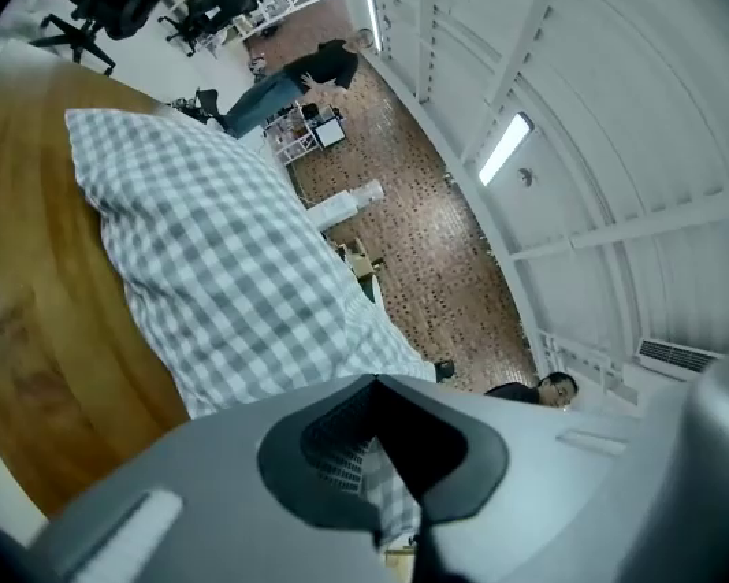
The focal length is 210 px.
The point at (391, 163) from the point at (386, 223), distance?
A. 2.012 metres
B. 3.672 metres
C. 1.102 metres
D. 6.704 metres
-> C
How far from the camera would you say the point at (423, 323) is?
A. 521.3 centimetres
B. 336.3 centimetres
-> B
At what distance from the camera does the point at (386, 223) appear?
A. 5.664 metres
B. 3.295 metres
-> B
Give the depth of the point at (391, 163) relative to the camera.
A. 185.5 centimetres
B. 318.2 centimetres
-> B
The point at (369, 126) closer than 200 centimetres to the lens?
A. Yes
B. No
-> B
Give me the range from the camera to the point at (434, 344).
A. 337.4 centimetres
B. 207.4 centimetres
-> A
